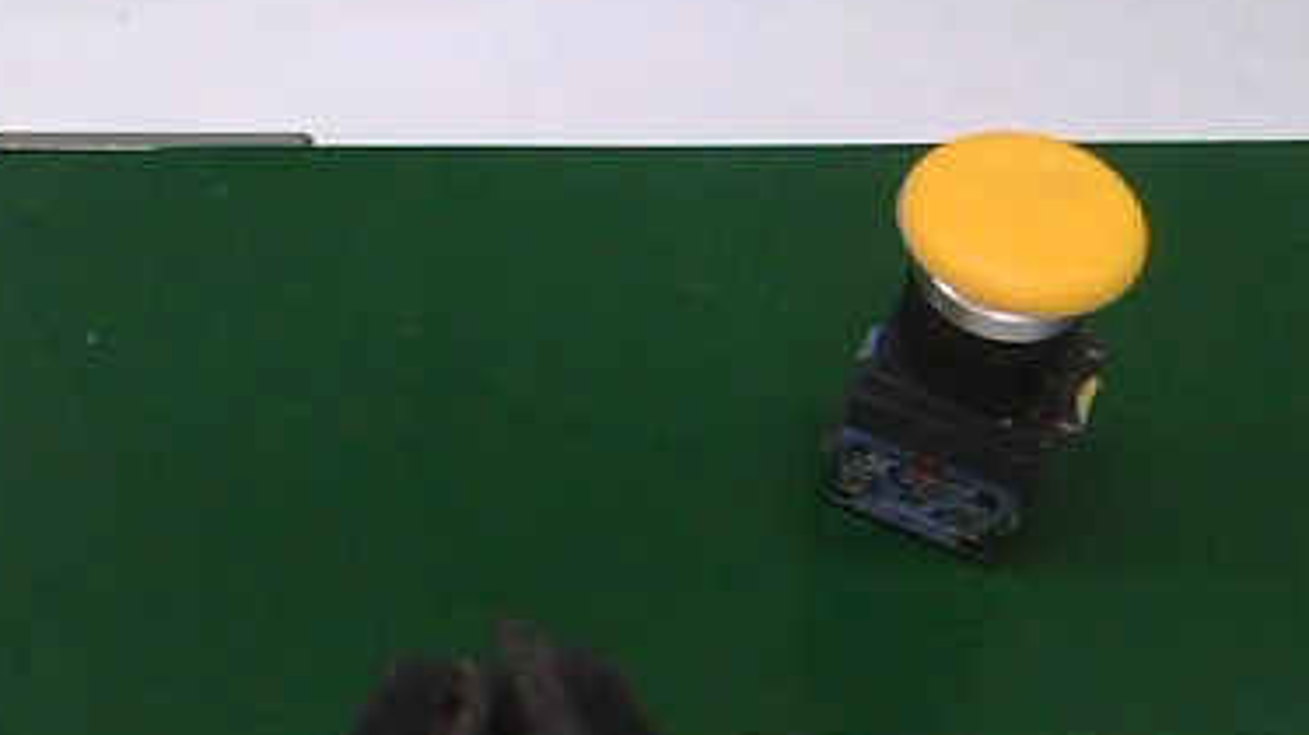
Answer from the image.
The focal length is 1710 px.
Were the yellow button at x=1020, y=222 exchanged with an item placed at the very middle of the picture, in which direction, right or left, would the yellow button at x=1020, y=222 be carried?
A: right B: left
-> B
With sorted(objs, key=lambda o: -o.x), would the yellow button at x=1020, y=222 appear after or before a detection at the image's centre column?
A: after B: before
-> B
